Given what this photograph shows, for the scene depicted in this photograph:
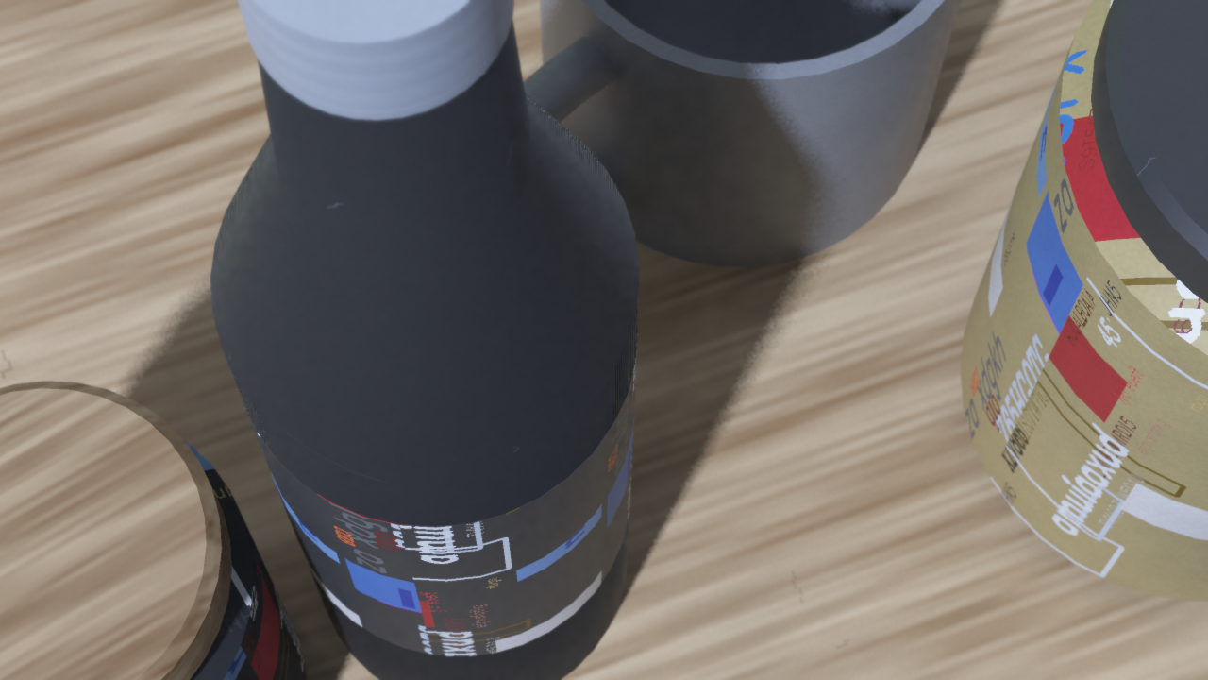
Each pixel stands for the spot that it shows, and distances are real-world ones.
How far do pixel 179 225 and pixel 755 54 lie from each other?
0.124 meters

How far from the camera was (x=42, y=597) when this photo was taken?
354 millimetres

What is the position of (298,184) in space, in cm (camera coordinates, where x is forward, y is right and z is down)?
(28.2, -3.6, -1.8)

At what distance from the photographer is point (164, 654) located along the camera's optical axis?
0.351 m

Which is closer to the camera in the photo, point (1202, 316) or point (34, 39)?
point (1202, 316)

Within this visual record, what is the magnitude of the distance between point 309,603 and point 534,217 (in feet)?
0.586

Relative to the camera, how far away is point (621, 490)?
389 millimetres

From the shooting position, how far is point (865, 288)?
1.581 ft

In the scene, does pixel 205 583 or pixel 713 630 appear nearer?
pixel 205 583

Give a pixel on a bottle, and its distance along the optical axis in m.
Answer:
(433, 338), 0.301 m

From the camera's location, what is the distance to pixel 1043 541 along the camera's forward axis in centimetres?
46.2

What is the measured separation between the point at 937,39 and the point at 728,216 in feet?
0.186

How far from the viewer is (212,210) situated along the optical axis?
48.8 centimetres

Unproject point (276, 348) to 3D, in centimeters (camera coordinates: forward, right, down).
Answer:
(31.3, -4.3, 0.1)

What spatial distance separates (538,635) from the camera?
0.412 meters

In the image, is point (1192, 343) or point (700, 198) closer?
point (1192, 343)

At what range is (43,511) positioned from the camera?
0.359m

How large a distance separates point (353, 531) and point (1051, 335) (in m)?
0.123
